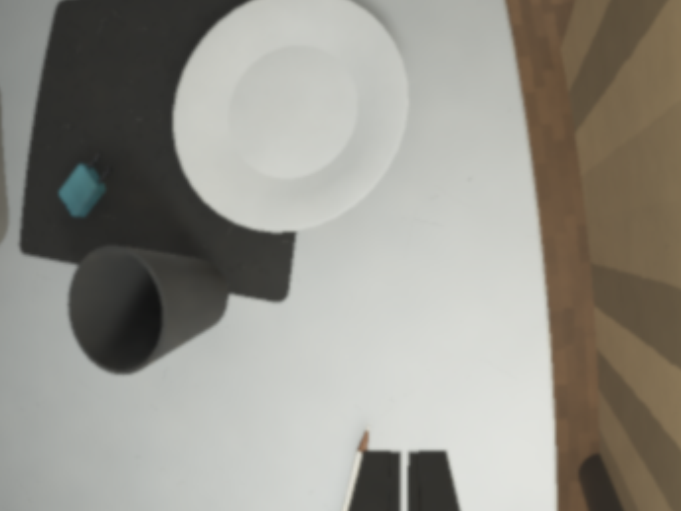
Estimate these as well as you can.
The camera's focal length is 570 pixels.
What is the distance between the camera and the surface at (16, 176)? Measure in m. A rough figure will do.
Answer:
0.51
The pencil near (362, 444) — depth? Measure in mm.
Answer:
412
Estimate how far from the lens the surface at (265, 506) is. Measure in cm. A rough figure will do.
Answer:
45
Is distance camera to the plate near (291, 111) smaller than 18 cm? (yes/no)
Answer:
no
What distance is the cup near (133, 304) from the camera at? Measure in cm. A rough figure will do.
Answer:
42
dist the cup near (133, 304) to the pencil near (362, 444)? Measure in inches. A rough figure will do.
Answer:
8
